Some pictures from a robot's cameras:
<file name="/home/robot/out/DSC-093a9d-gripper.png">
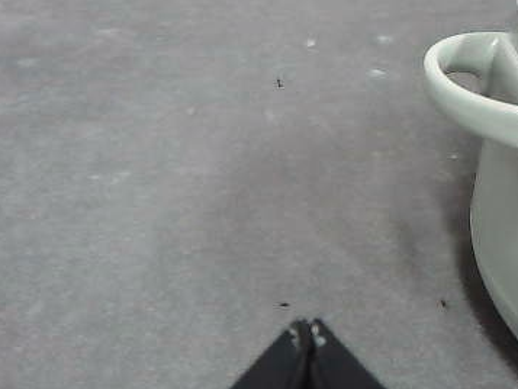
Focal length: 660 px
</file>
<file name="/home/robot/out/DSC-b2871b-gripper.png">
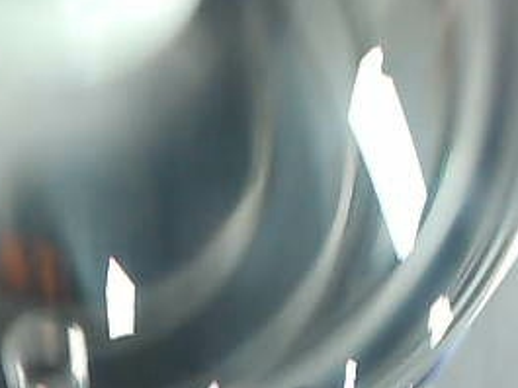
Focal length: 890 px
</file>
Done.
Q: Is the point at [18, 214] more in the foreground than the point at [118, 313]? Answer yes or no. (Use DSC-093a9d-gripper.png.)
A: no
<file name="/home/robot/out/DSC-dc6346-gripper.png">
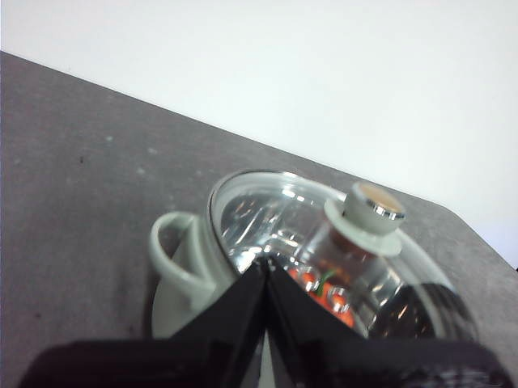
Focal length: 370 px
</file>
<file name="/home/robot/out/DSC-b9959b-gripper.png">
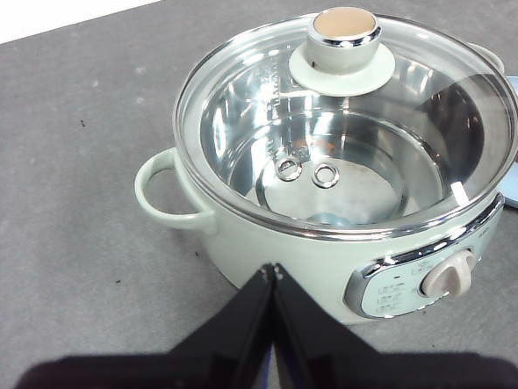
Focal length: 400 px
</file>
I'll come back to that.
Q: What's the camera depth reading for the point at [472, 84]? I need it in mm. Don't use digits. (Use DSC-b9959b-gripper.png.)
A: two hundred eighty-seven millimetres
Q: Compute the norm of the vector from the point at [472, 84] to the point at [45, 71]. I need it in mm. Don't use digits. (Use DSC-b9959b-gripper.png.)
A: five hundred seventy-four millimetres
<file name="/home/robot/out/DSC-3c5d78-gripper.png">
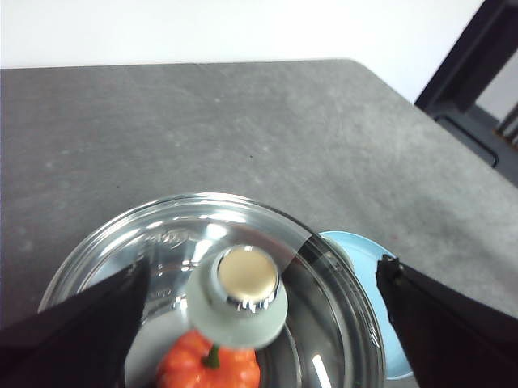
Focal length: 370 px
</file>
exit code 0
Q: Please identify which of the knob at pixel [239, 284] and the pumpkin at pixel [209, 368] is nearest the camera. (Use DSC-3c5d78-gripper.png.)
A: the knob
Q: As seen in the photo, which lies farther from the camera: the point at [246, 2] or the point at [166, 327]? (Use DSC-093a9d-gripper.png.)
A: the point at [246, 2]
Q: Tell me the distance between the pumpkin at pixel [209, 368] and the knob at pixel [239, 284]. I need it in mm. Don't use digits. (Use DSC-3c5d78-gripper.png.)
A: one hundred three millimetres
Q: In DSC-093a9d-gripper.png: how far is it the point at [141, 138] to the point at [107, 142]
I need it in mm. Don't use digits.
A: twenty-one millimetres
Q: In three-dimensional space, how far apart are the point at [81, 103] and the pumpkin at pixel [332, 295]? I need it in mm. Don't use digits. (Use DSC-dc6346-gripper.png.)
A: five hundred seven millimetres
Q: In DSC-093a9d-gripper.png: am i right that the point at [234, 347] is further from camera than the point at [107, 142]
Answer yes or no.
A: no
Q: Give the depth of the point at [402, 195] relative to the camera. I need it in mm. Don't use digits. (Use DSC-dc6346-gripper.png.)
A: one thousand fifty-eight millimetres
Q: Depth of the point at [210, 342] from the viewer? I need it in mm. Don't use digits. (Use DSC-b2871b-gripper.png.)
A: two hundred sixty-six millimetres
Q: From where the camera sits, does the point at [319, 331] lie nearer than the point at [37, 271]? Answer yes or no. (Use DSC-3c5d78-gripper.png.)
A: yes
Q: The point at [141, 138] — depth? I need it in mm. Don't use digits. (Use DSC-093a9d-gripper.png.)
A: four hundred forty-three millimetres
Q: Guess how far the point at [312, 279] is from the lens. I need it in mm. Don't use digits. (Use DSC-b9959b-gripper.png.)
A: two hundred forty-four millimetres
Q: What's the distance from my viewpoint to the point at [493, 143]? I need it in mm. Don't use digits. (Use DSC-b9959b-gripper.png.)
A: two hundred forty-eight millimetres
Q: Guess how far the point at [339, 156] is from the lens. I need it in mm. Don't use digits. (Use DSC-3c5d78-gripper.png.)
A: seven hundred sixteen millimetres
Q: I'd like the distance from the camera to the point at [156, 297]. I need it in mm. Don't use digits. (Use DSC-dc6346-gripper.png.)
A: three hundred six millimetres
